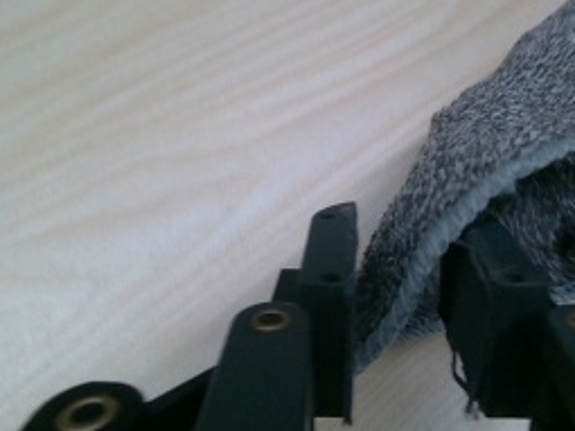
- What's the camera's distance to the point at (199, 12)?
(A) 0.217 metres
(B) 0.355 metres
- A
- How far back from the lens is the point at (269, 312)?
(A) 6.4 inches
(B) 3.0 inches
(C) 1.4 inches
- B
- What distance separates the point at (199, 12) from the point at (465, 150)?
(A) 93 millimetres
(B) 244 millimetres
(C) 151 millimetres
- C
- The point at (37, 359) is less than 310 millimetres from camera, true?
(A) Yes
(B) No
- A
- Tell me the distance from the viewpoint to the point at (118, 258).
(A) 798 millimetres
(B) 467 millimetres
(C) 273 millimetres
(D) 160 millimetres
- D
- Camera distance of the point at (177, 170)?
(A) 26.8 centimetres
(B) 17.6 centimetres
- B
